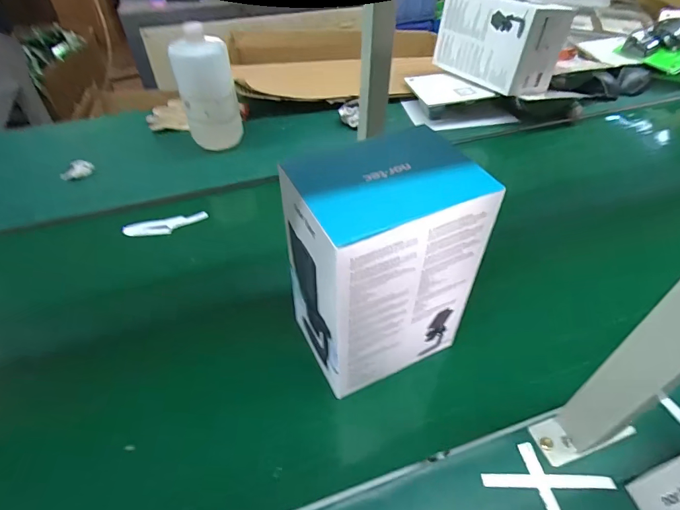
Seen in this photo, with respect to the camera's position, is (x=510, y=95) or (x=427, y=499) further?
(x=510, y=95)

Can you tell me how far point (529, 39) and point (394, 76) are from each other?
0.952 ft

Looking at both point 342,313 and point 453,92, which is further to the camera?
point 453,92

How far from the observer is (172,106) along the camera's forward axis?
3.005 feet

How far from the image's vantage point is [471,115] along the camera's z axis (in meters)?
0.873

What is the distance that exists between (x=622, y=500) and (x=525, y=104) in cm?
74.1

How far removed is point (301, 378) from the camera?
63.0cm

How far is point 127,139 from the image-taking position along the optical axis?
857mm

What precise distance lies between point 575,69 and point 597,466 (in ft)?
2.987

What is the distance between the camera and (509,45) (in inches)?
30.62

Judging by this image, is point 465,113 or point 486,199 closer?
point 486,199

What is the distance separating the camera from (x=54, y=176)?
714mm

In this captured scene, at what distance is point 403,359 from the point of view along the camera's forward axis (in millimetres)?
453

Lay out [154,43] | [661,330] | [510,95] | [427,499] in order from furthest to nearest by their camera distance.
[154,43] → [510,95] → [427,499] → [661,330]

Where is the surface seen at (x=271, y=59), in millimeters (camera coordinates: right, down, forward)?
(-230, -656, 1381)

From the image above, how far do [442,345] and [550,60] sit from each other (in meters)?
0.660

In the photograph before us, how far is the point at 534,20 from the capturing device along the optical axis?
733 mm

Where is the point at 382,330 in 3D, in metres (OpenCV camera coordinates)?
(0.040, 0.071, 0.383)

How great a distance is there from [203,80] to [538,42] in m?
0.613

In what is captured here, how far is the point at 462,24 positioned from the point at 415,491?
2.850ft

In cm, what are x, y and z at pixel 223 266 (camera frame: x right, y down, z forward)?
(-17.3, 1.8, 61.3)

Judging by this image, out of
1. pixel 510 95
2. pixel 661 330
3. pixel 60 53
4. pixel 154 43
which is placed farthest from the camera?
pixel 60 53

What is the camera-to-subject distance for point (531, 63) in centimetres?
78.6
